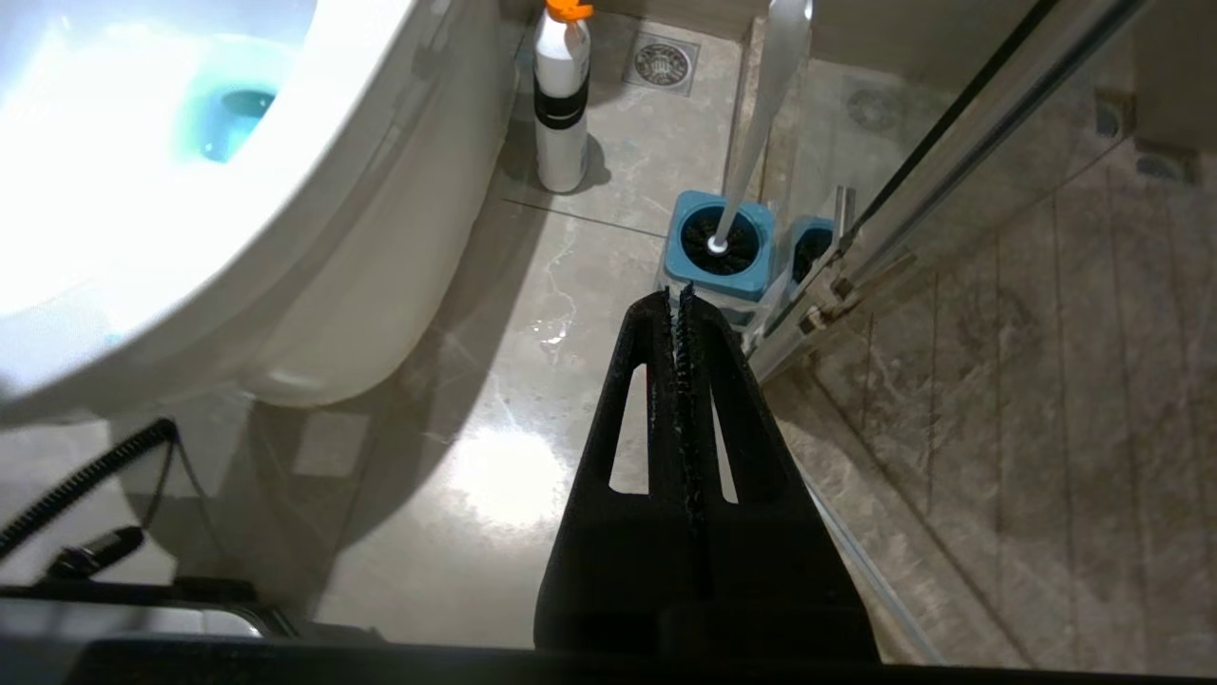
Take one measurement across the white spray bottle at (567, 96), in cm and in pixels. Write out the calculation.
Real size ≈ 5.9 cm
Edge pixels: (532, 95), (588, 97)
Size in the image = √((588 - 532)² + (97 - 95)²) = 56 px
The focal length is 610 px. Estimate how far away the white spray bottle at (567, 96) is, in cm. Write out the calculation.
Distance = focal length × real size / size in the image = 610 × 5.9 / 56 = 64.3 cm
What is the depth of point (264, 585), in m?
0.632
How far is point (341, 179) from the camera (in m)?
0.370
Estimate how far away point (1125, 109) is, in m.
0.877
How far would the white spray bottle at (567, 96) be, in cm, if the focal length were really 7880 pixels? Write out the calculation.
Distance = focal length × real size / size in the image = 7880 × 5.9 / 56 = 830.2 cm
